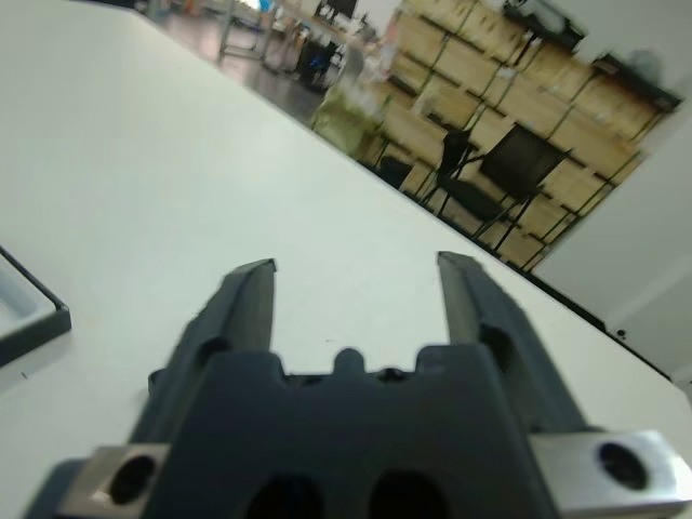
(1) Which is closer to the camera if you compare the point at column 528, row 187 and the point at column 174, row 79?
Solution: the point at column 174, row 79
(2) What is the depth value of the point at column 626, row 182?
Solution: 189.7 centimetres
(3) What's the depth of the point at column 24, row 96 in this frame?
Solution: 33.7 centimetres
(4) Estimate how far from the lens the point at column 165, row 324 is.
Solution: 22.4 centimetres
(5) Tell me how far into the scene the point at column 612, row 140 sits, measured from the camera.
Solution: 200.6 centimetres
